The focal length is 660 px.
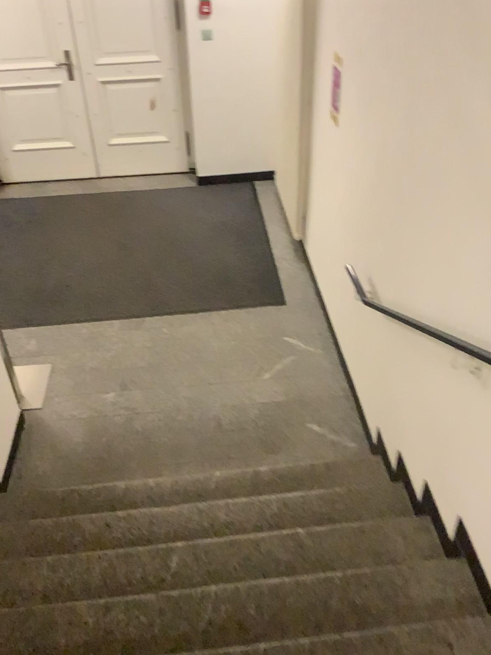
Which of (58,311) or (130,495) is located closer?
(130,495)

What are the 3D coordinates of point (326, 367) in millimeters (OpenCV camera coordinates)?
(503, 248, 4094)

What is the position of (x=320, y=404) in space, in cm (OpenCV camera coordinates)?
(43, 45, 381)

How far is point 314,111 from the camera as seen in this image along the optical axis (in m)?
4.31

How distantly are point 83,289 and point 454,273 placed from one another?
10.6 feet

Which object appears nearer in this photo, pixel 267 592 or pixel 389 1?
pixel 267 592

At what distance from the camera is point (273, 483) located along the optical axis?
316 cm

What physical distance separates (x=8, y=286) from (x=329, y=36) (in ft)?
9.20

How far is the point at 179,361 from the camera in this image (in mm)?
4171

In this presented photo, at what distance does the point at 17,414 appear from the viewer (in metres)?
3.79

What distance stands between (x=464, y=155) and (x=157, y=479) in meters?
2.06

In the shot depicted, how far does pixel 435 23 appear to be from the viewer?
2.18 m

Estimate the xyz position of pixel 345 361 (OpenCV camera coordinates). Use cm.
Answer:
(58, 20, 384)

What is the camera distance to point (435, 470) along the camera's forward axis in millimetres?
2487

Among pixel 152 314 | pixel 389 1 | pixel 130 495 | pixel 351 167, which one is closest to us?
pixel 389 1

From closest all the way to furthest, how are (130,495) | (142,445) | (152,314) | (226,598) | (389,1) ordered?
(226,598)
(389,1)
(130,495)
(142,445)
(152,314)

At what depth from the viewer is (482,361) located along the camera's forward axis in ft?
6.49

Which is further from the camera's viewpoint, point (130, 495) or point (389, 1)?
point (130, 495)

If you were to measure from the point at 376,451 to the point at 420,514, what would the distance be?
769 millimetres

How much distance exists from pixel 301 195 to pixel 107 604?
11.1 feet

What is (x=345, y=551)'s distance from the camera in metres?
2.53

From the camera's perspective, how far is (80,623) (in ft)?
7.18

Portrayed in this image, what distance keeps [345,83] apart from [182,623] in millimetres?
2498
